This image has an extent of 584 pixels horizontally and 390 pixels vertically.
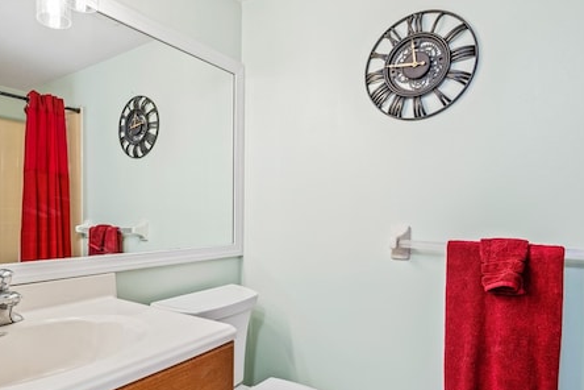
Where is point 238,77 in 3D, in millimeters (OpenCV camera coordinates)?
(-265, -558, 1824)

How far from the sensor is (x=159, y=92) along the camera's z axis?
1.48 meters

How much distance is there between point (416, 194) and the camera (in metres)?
1.45

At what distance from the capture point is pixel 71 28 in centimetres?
115

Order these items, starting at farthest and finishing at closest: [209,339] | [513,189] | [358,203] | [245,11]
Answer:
[245,11] > [358,203] > [513,189] > [209,339]

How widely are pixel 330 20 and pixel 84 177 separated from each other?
1156 mm

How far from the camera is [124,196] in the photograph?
4.23ft

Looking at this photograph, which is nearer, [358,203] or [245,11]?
[358,203]

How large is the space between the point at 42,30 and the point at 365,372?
163cm

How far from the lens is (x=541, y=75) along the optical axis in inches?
51.0

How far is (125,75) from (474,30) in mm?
1195

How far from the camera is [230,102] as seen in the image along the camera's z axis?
1.80 metres

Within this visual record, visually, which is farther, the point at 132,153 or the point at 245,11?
the point at 245,11

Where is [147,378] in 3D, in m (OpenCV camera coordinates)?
(-0.29, 0.36, 0.70)

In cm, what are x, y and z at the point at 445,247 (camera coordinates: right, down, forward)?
(51, 18, 135)

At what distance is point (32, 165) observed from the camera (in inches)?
40.1

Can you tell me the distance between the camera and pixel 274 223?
1.74m

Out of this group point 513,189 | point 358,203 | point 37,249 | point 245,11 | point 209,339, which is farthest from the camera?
point 245,11

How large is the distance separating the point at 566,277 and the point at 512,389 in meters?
0.37

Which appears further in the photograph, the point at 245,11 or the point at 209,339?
the point at 245,11

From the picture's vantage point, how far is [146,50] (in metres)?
1.40

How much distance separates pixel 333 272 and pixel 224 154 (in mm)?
731

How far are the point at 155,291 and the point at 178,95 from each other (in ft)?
2.67
